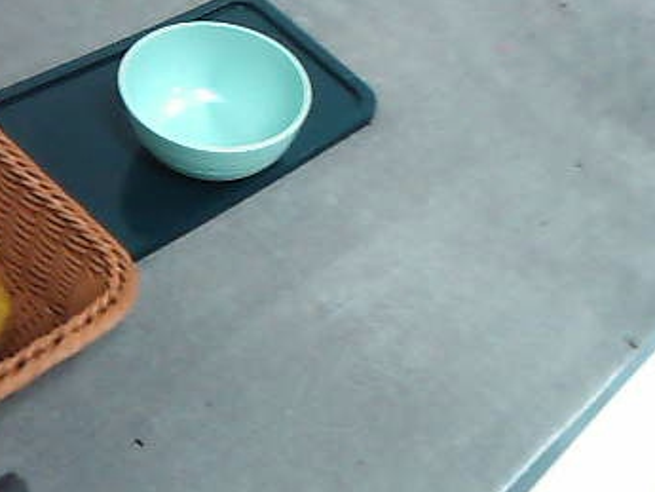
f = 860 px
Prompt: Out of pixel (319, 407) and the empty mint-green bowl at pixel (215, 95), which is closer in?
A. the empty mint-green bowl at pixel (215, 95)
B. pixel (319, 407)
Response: B. pixel (319, 407)

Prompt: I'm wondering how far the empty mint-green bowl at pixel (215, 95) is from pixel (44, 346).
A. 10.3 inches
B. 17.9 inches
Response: A. 10.3 inches

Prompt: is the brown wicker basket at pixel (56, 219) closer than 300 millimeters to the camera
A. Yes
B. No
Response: B. No

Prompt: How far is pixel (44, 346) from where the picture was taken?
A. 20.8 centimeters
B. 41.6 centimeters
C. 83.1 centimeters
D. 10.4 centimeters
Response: B. 41.6 centimeters

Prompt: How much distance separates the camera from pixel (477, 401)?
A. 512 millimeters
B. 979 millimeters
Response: A. 512 millimeters

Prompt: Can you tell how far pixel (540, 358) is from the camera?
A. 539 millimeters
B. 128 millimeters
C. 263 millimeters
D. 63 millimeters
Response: A. 539 millimeters

